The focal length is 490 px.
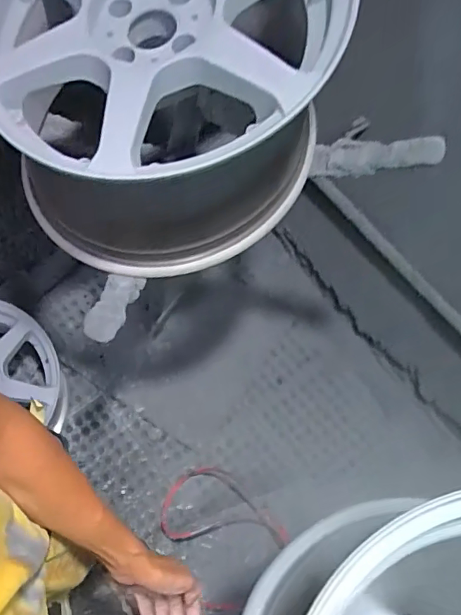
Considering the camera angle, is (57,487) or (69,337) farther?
(69,337)

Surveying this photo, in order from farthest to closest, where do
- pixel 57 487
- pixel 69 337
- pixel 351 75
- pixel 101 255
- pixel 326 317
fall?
pixel 326 317, pixel 69 337, pixel 351 75, pixel 101 255, pixel 57 487

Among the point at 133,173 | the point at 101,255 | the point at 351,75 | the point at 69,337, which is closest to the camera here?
the point at 133,173

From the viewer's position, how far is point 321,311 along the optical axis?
165.8 centimetres

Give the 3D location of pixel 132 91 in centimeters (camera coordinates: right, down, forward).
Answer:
(-12.2, -22.5, 62.6)

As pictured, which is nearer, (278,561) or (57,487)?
(57,487)

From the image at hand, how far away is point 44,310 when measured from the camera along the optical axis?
1.555 m

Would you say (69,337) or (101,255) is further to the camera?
(69,337)

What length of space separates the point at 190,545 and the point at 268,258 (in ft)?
2.870

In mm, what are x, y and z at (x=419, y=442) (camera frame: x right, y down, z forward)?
(524, 420, 1529)

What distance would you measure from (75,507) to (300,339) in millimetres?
1215

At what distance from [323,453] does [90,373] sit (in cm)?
71.6

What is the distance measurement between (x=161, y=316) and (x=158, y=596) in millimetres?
853

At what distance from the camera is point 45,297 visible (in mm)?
1541

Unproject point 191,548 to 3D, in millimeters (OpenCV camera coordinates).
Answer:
(-103, 678, 1267)

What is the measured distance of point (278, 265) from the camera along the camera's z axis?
5.353ft

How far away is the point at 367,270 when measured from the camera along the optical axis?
1568mm

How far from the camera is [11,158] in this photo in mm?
1058

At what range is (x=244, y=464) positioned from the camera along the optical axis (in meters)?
1.401

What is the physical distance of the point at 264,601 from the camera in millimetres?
540

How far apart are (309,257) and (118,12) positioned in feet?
3.240

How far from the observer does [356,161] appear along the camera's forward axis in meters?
0.828

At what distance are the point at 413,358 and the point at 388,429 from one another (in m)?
0.222
